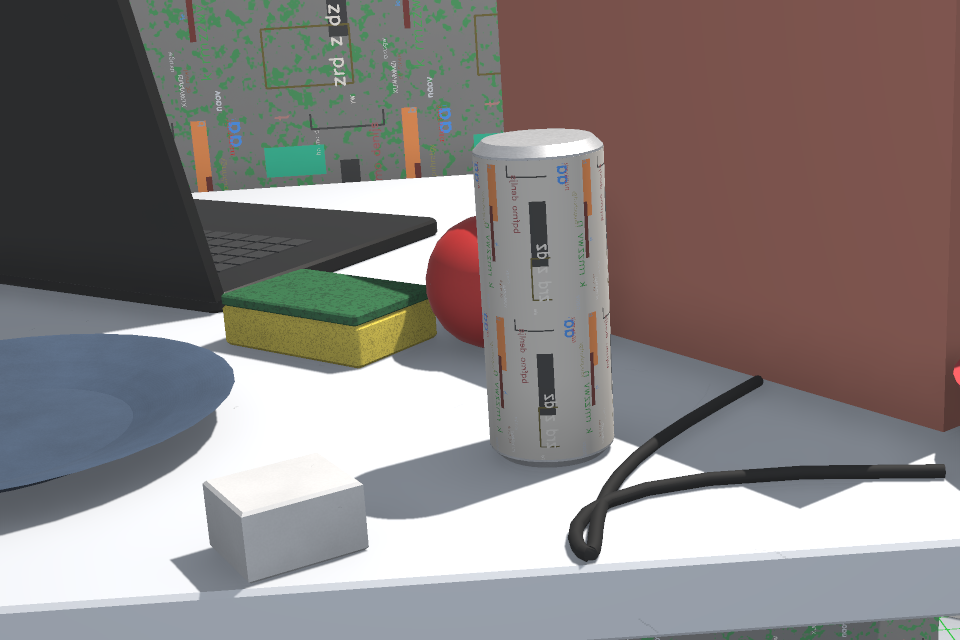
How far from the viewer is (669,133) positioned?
2.275ft

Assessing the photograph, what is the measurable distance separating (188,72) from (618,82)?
0.624 m

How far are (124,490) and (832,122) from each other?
0.340 meters

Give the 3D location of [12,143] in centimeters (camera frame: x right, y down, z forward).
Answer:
(-29.1, -11.0, 87.8)

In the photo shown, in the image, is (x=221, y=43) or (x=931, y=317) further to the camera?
(x=221, y=43)

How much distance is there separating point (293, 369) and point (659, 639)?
0.780m

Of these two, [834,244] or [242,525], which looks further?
[834,244]

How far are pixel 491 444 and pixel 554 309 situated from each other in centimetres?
7.3

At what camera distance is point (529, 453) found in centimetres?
58.0

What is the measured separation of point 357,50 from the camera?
123.9 centimetres

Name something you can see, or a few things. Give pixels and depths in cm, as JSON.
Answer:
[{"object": "sponge", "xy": [329, 317], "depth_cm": 73.2}, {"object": "can", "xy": [545, 295], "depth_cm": 56.0}]

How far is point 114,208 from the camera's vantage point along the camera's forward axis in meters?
0.856

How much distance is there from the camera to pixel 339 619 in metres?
0.495

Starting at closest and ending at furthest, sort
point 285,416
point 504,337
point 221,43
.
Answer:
point 504,337
point 285,416
point 221,43

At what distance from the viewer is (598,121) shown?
2.411 ft

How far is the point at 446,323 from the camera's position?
0.734m

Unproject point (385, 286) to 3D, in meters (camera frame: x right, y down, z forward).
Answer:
(-0.052, -0.018, 0.776)

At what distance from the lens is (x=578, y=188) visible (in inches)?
21.74
